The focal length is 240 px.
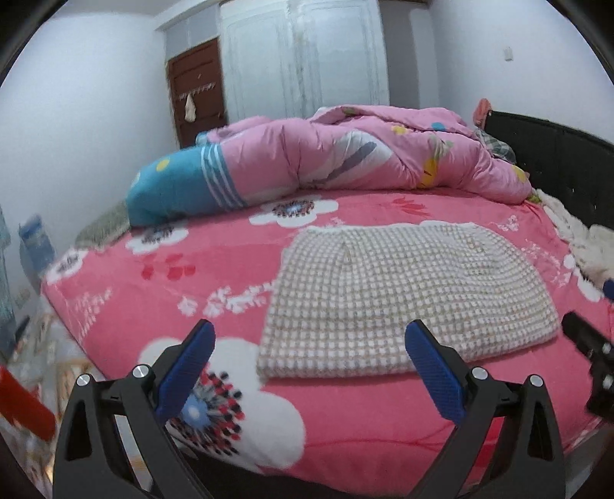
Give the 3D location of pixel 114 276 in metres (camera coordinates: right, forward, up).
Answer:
(-0.484, 0.448, -0.046)

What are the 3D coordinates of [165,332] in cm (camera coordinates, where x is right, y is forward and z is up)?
(-21.9, 30.4, -11.5)

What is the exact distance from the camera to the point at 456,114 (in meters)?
0.786

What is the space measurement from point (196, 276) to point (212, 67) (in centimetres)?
271.0

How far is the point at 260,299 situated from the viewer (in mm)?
360

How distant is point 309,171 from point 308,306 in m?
0.538

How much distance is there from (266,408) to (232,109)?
2.690 m

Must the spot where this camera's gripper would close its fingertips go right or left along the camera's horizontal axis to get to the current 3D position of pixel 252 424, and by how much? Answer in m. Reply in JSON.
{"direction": "left", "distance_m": 0.058}

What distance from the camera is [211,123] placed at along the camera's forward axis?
2234mm

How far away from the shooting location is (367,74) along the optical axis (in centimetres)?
163.8

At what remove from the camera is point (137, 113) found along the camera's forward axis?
65.10 inches

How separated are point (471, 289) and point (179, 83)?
3.275 m

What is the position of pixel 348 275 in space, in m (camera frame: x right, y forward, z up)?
(0.060, 0.340, -0.024)

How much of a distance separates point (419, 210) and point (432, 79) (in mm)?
2660

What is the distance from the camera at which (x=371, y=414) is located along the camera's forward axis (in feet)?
0.651

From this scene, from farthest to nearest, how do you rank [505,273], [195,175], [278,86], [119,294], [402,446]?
[278,86] > [195,175] > [119,294] > [505,273] > [402,446]

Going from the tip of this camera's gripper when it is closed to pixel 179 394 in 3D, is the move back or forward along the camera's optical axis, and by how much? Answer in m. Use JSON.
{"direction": "back", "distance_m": 0.064}

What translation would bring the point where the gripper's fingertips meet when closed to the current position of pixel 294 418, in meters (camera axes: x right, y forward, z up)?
(-0.012, 0.075, -0.133)

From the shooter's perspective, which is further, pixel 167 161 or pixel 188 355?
pixel 167 161

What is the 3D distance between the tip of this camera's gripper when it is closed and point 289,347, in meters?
0.146

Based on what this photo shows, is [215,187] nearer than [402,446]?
No

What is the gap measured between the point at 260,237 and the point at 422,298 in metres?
0.400

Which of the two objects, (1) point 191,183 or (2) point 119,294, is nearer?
(2) point 119,294

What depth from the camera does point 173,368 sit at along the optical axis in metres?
0.069

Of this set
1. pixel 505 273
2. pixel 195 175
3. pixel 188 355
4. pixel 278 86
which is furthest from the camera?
pixel 278 86

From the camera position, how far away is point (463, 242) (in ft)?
1.163

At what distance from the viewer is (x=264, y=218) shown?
657 millimetres
